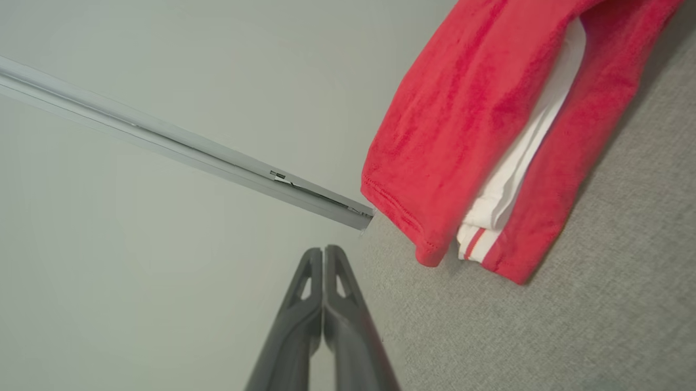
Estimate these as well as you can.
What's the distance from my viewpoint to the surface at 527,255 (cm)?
~18.4cm
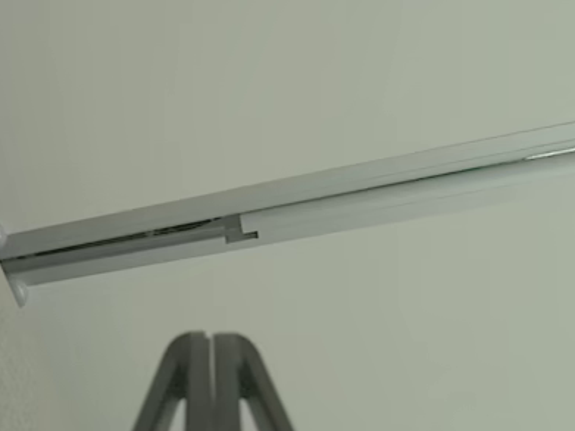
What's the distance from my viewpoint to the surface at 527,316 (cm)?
~85.1cm
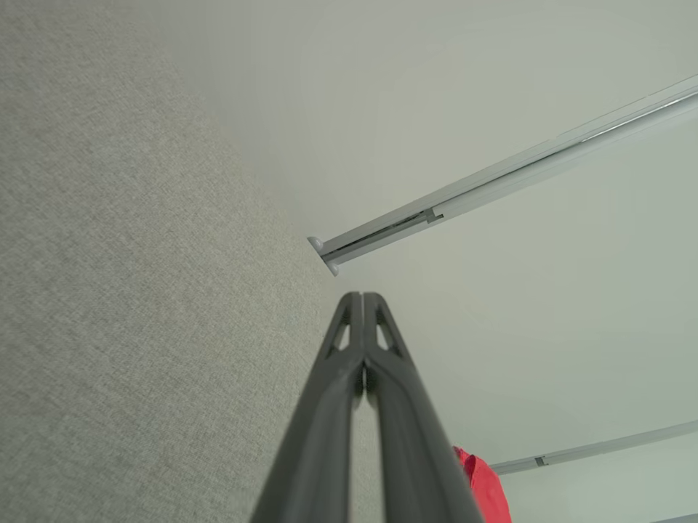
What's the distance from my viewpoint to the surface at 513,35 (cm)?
~56.2cm
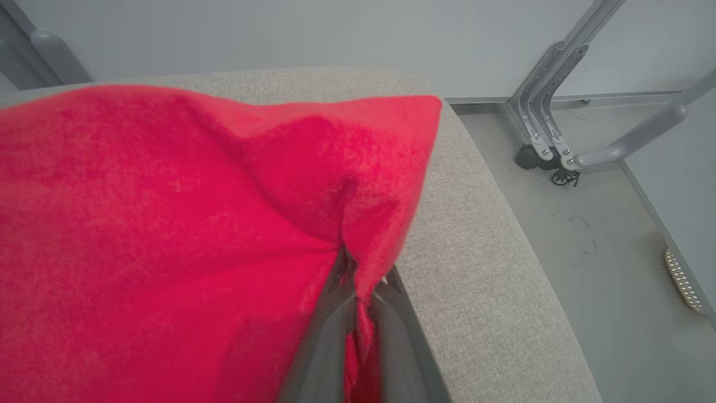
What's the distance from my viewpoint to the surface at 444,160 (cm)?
~22.9cm
